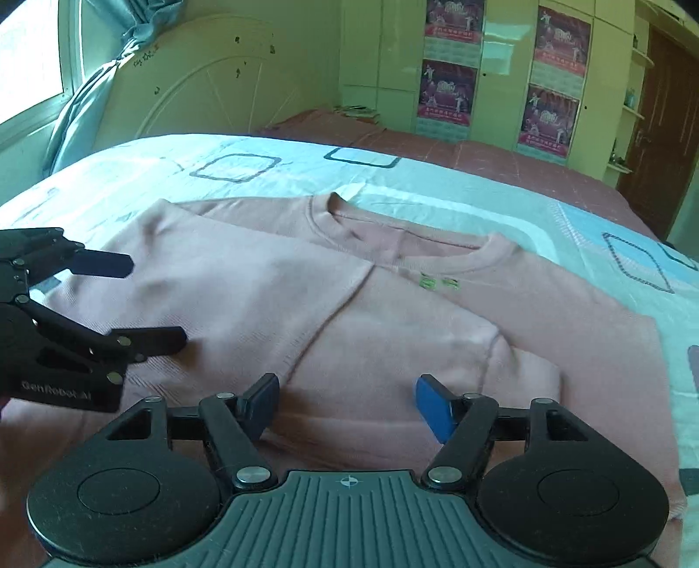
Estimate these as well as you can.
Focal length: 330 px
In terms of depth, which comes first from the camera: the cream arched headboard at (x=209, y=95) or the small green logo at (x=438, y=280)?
the small green logo
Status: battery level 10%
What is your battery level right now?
My battery level is 10%.
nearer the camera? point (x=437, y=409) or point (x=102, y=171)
point (x=437, y=409)
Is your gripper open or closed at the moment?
My gripper is open.
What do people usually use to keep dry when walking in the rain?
An umbrella or a raincoat.
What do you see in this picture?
A pale pink long-sleeved top lies partly folded on a bed with light blue patterned bedding, with black gripper parts in front and cupboards behind.
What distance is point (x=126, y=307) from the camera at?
19.6 centimetres
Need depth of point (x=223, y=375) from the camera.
16.4 centimetres
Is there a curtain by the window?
Yes, a blue one.
